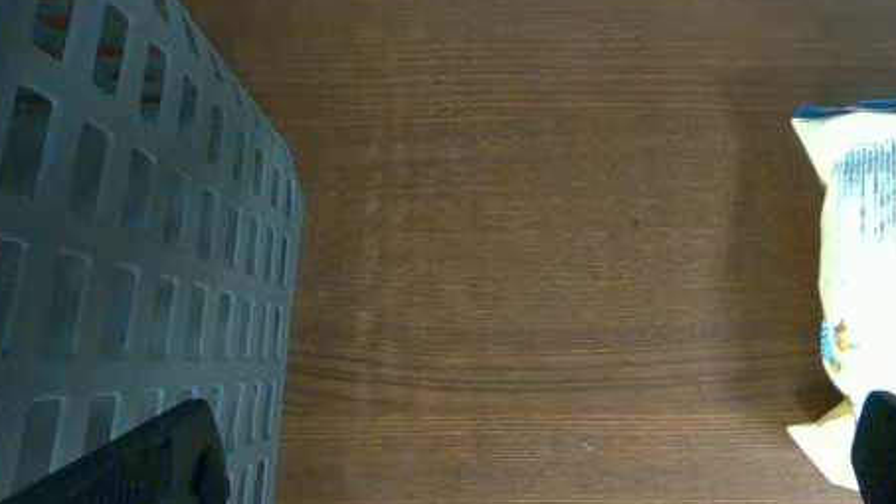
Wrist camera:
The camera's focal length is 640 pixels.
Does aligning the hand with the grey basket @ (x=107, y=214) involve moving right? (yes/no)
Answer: No
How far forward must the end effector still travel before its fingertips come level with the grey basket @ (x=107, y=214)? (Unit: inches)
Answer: 3 in
